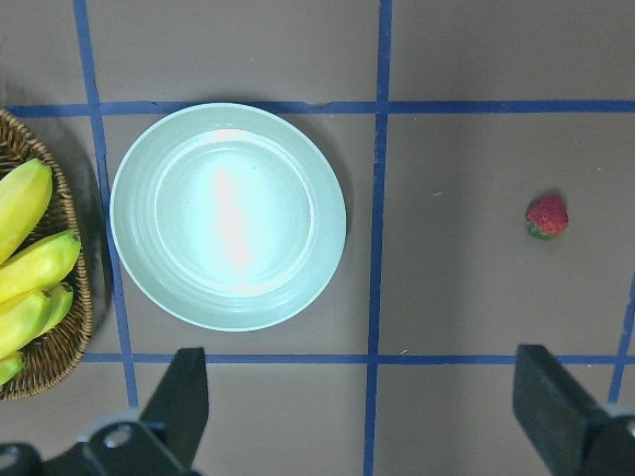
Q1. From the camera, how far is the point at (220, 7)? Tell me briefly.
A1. The range from the camera to the point at (220, 7) is 15.7 inches.

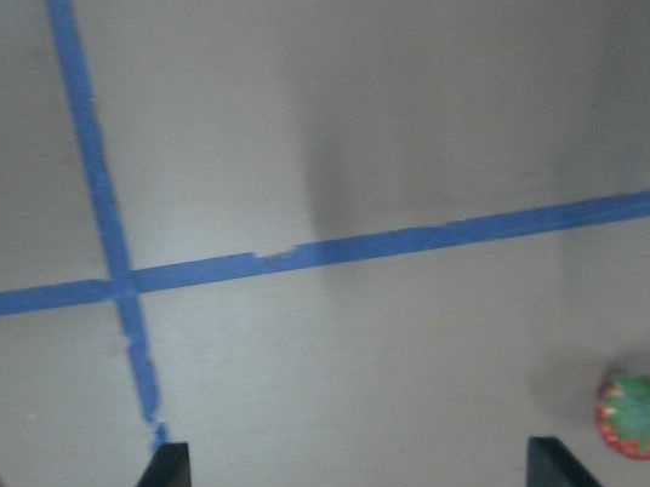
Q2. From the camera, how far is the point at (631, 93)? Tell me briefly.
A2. The range from the camera to the point at (631, 93) is 8.1 inches.

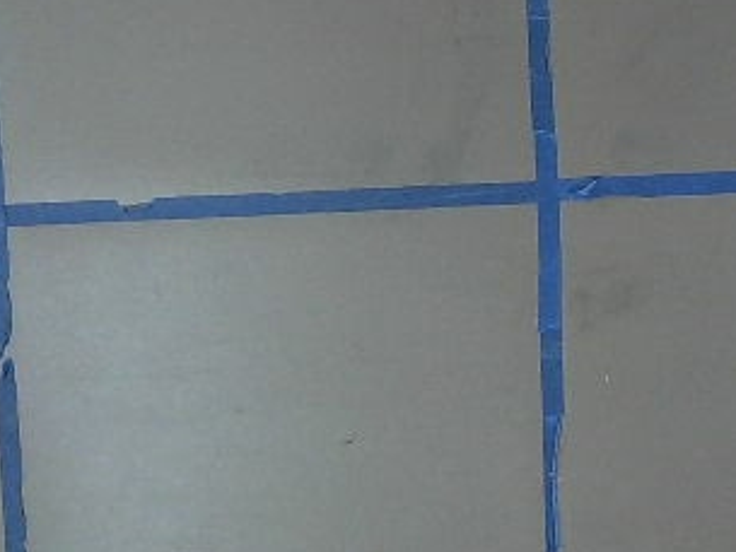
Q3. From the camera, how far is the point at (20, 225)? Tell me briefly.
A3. The range from the camera to the point at (20, 225) is 19.9 inches.

